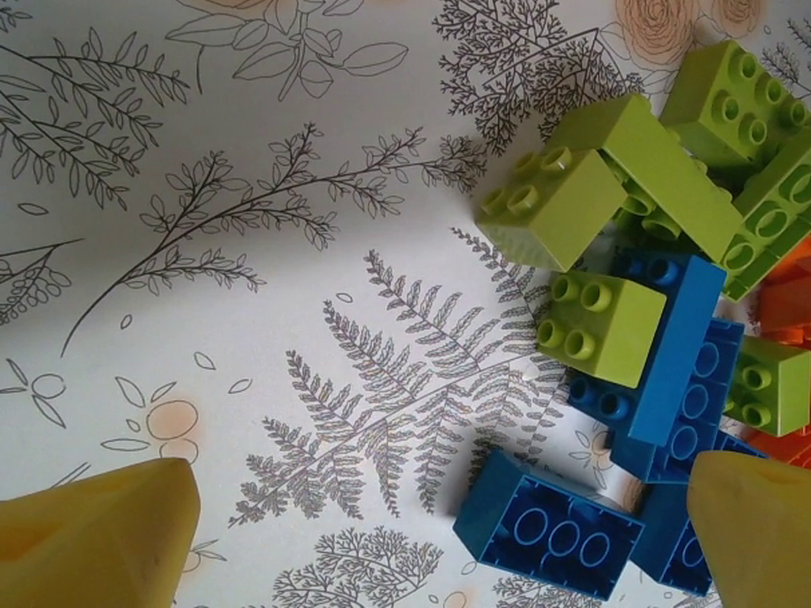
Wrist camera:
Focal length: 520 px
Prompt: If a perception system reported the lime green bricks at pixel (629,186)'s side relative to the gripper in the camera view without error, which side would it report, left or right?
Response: right

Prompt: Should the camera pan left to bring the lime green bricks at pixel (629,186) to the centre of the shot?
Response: no

